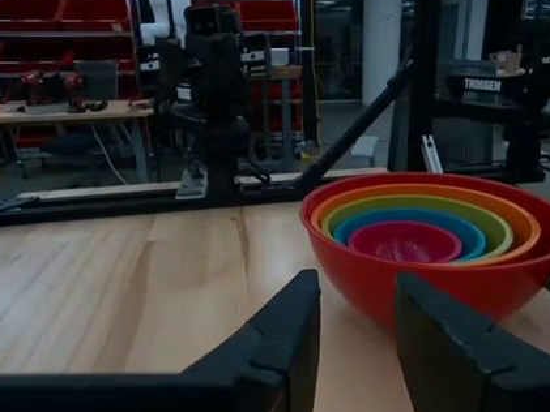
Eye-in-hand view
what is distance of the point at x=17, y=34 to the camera Roughly 145.6 in.
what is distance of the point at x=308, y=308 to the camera Roughly 3.2 in.
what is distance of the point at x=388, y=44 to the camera Roughly 197.6 in.
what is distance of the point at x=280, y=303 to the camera Roughly 3.3 in.
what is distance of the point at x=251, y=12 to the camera Roughly 143.9 in.
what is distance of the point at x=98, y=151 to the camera Roughly 136.6 in.
